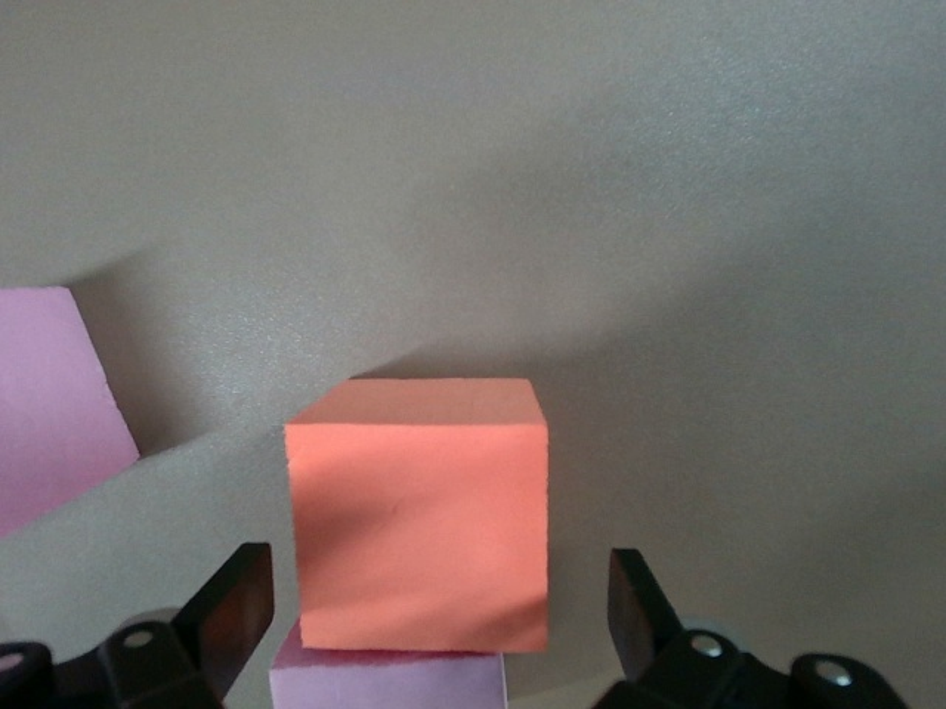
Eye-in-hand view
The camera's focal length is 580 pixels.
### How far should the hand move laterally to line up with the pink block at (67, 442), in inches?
left by 4.4 inches

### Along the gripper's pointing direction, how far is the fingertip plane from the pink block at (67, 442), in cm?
0.9 centimetres

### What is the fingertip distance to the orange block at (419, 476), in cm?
4.4 centimetres

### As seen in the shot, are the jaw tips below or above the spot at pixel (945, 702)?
above

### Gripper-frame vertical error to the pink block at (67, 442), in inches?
up by 1.5 inches

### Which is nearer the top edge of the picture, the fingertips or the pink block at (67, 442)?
the pink block at (67, 442)

